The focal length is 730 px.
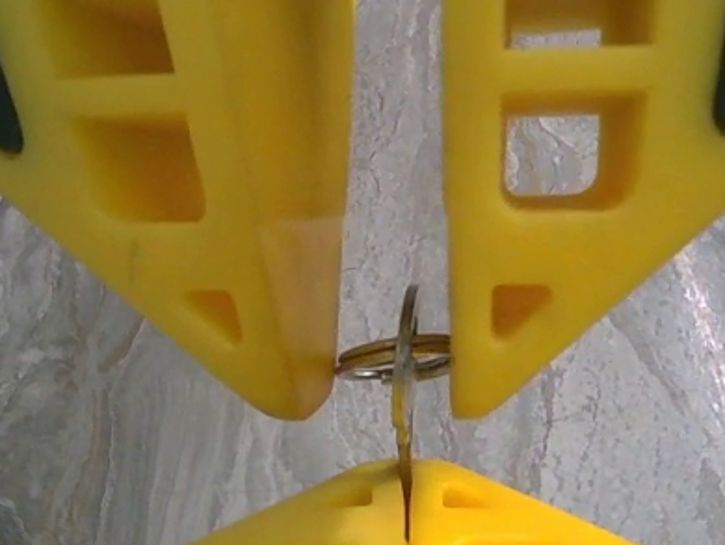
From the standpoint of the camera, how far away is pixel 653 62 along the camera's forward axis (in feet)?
0.164

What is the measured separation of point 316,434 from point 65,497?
8.5cm

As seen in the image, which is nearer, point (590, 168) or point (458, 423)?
point (458, 423)

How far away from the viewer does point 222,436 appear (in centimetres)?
24.3

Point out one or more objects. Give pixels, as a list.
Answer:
- key [406,426]

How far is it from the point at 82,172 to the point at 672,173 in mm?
49

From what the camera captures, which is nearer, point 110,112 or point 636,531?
point 110,112

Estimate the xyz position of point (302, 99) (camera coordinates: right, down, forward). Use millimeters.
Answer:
(-6, -18, 77)

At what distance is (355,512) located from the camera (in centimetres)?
7.9

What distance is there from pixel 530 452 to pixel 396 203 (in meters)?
0.096

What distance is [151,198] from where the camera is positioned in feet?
0.238

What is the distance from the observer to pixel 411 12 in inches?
11.38

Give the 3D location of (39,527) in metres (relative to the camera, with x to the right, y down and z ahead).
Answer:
(-0.103, 0.082, 0.242)

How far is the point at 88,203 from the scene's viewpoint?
2.57 inches

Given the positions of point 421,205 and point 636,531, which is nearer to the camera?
point 636,531

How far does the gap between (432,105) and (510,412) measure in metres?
0.117

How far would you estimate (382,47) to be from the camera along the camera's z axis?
0.936ft

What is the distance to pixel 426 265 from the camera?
25.2cm
